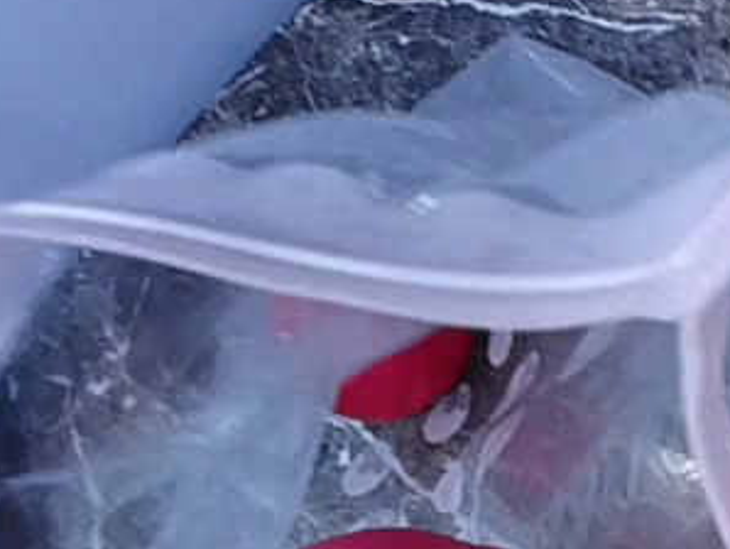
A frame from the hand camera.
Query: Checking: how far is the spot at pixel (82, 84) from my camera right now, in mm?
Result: 556 mm
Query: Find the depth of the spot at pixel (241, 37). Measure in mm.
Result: 593 mm
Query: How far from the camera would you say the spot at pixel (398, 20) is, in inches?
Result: 19.2 in
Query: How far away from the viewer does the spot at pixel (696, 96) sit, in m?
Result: 0.332 m
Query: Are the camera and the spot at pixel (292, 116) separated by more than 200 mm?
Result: yes
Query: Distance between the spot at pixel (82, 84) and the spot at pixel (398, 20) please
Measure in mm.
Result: 227 mm
